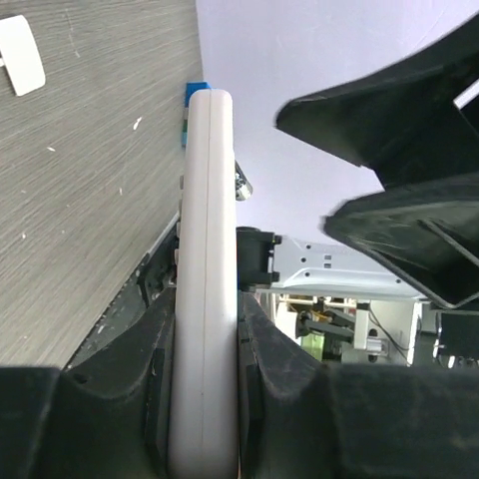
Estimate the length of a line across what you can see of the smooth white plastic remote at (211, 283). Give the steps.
True size ~ 1.6 cm
Endpoints: (177, 283), (237, 283)
Size in pixels = 237 - 177 = 60 px
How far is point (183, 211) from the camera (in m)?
0.131
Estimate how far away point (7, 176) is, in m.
0.306
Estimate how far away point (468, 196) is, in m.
0.150
